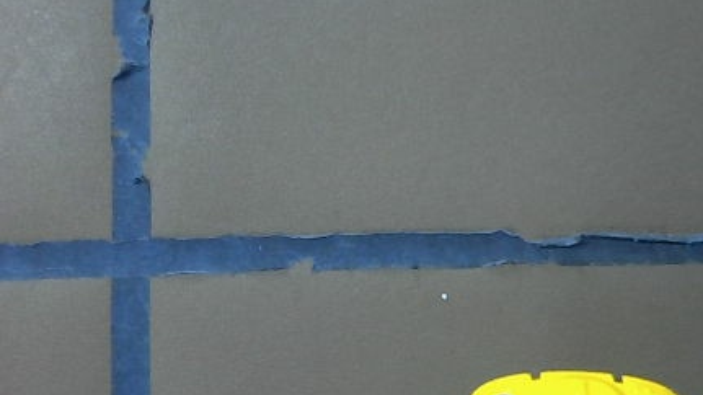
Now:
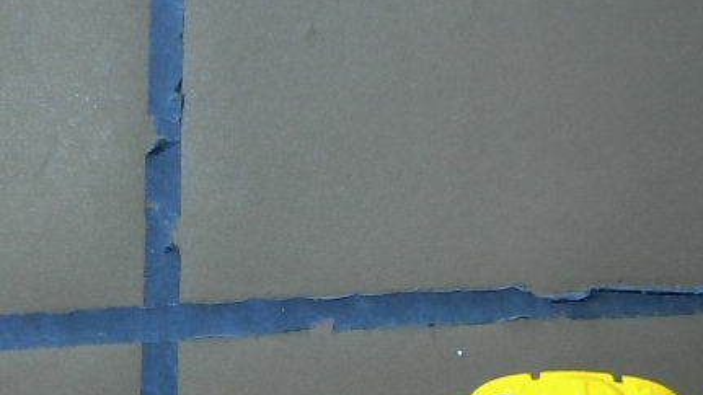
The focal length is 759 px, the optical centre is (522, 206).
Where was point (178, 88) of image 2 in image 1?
[146, 8]
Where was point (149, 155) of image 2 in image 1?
[115, 80]
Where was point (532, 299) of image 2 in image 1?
[520, 244]
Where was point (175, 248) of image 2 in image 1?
[145, 180]
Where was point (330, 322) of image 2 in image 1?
[309, 261]
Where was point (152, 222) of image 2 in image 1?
[120, 152]
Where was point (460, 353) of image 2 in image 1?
[445, 297]
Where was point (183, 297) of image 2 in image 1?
[155, 232]
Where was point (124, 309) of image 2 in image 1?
[92, 242]
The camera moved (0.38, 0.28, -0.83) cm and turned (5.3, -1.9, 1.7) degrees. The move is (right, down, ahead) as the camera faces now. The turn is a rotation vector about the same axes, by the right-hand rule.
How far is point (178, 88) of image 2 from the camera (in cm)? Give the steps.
Match in image 1: (146, 8)
Lens distortion: small
Corrected for the turn = (146, 8) rotated by (-5.3, 1.9, -1.7) degrees = (179, 94)
Disparity in y = 94 - 88 = 6 px, too small to triangulate
Estimated depth ≈ 21.7 cm
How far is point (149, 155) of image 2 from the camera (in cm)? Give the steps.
Match in image 1: (115, 80)
Lens distortion: small
Corrected for the turn = (115, 80) rotated by (-5.3, 1.9, -1.7) degrees = (148, 164)
Disparity in y = 164 - 155 = 9 px, too small to triangulate
Estimated depth ≈ 21.4 cm
